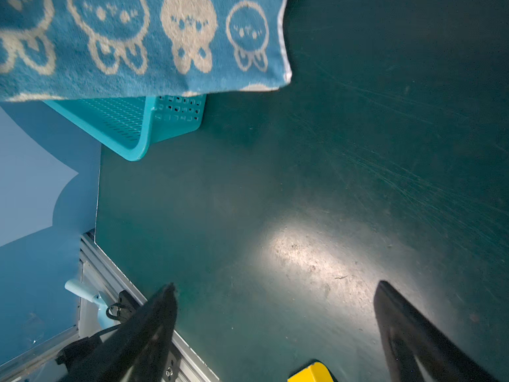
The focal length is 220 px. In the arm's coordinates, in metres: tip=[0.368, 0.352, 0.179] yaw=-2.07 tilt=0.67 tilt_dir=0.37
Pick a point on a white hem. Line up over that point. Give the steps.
White hem: at (287, 77)
Spot straight below the gripper: (347, 216)
Error right in the image ≈ -0.067 m
Error up in the image ≈ 0.146 m
Image right, in the arm's axes = (cos(yaw), sin(yaw)) = (cos(-2.07), sin(-2.07)) = (-0.479, -0.878)
Image up, in the arm's axes = (-sin(yaw), cos(yaw)) = (0.878, -0.479)
Move = error right · image right + error up · image up = -0.067 · (-0.479, -0.878) + 0.146 · (0.878, -0.479) = (0.160, -0.011) m
Target = tip + move = (0.368, 0.352) + (0.160, -0.011) = (0.528, 0.341) m
Distance to move = √(0.160² + (-0.011)²) = 0.160 m
Lined up to begin with (within 0.02 m)? 0.160 ≥ 0.02, so no
